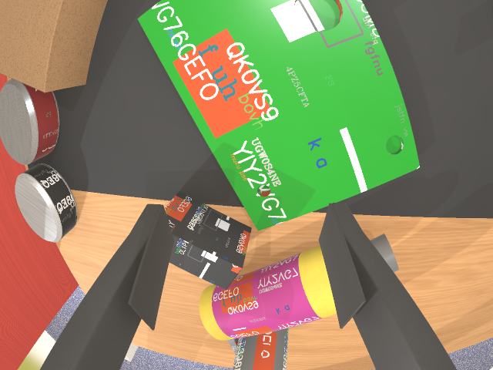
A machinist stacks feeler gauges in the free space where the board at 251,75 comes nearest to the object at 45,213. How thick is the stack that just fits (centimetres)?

16 cm

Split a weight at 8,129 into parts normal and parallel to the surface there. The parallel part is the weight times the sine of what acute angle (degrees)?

0 degrees

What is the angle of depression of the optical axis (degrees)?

63 degrees

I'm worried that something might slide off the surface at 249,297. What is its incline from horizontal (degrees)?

60 degrees

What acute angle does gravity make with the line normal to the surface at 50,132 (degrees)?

90 degrees

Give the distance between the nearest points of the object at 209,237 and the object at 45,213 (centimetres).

12 cm

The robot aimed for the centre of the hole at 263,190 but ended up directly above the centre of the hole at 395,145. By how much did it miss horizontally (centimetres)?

9 cm

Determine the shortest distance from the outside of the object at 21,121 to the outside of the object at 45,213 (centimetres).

1 cm

